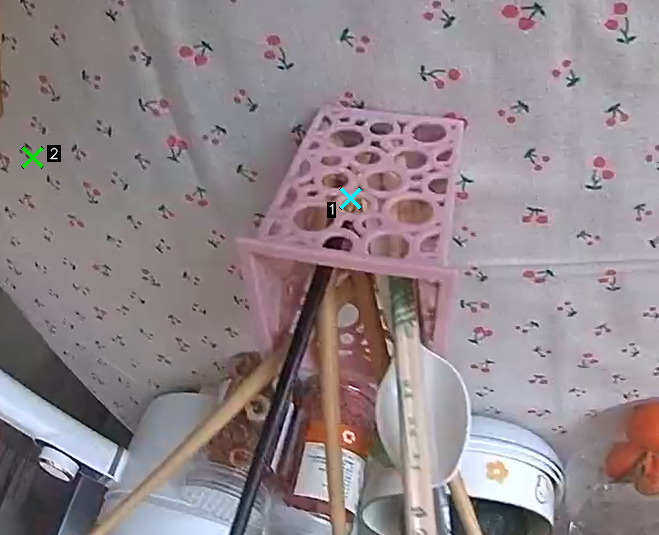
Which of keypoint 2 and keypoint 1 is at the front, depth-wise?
keypoint 1

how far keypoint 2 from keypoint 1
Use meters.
0.245

